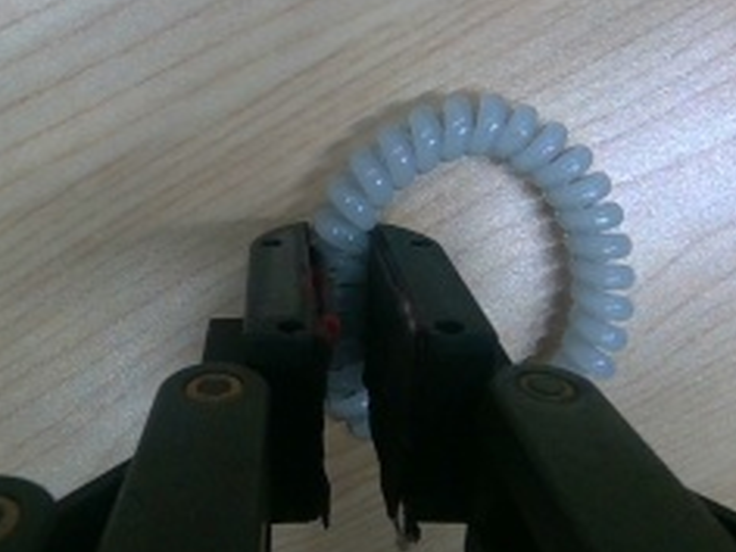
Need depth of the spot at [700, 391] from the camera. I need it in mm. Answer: Around 122 mm.
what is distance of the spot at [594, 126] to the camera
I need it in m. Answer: 0.110 m.
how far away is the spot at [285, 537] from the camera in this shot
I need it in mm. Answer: I'd say 121 mm.
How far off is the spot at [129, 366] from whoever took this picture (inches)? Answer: It's roughly 4.4 in from the lens.
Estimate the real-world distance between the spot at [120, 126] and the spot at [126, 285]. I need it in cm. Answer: It comes to 2.6 cm.
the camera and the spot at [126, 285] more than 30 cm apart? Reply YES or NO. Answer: NO.
